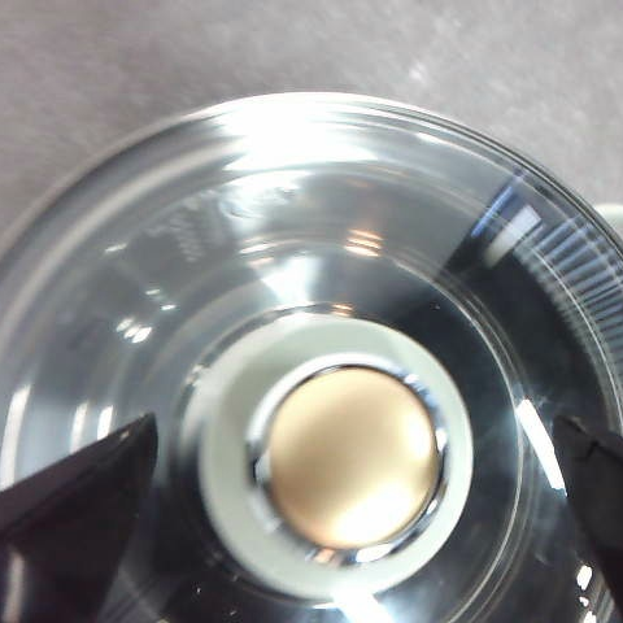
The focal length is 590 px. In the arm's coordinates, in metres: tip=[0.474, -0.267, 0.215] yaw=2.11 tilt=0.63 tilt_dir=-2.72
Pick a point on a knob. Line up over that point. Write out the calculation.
Knob: pixel (344, 461)
Spot straight below the gripper: (354, 432)
Gap right in the picture ≈ -0.003 m
Gap up in the picture ≈ -0.007 m
Picture right, in the arm's axes = (cos(yaw), sin(yaw)) = (cos(2.11), sin(2.11)) = (-0.513, 0.858)
Picture up, in the arm's axes = (-sin(yaw), cos(yaw)) = (-0.858, -0.513)
Move = gap right × picture right + gap up × picture up = -0.003 × (-0.513, 0.858) + (-0.007) × (-0.858, -0.513) = (0.008, 0.001) m
New position = tip + move = (0.474, -0.267) + (0.008, 0.001) = (0.482, -0.266) m
Distance to move = √(0.008² + 0.001²) = 0.008 m
Lined up before the move (within 0.02 m)? 0.008 < 0.02, so yes
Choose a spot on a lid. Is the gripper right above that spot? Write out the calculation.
Lid: pixel (321, 326)
Spot straight below the gripper: (354, 432)
Gap right in the picture ≈ -0.008 m
Gap up in the picture ≈ 0.030 m
Picture right, in the arm's axes = (cos(yaw), sin(yaw)) = (cos(2.11), sin(2.11)) = (-0.513, 0.858)
Picture up, in the arm's axes = (-sin(yaw), cos(yaw)) = (-0.858, -0.513)
Move = gap right × picture right + gap up × picture up = -0.008 × (-0.513, 0.858) + 0.030 × (-0.858, -0.513) = (-0.022, -0.022) m
New position = tip + move = (0.474, -0.267) + (-0.022, -0.022) = (0.452, -0.289) m
Distance to move = √((-0.022)² + (-0.022)²) = 0.031 m
Lined up (within 0.02 m)? 0.031 ≥ 0.02, so no
